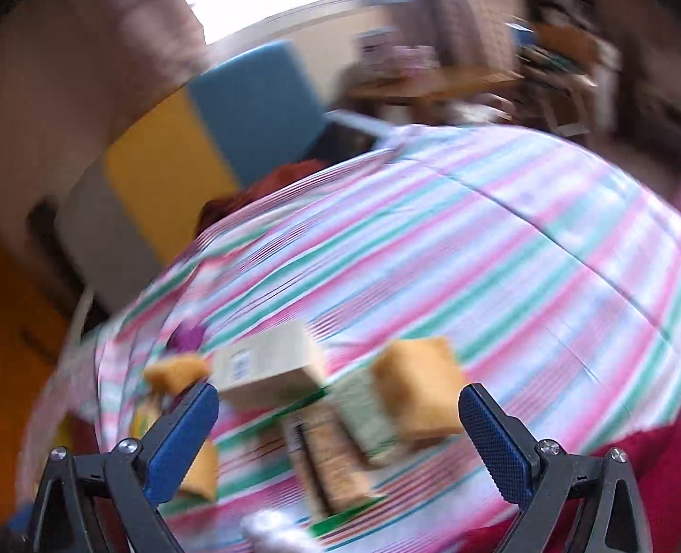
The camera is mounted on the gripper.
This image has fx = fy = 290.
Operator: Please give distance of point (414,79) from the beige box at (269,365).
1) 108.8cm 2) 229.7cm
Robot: 1
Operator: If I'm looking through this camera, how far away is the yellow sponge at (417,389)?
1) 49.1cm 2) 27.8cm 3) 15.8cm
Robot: 3
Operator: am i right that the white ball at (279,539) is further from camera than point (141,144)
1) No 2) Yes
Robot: 1
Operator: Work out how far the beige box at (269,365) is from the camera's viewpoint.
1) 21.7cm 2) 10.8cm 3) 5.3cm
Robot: 1
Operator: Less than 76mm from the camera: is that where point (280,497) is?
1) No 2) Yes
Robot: 1
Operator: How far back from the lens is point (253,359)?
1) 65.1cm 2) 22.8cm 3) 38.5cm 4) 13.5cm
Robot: 2
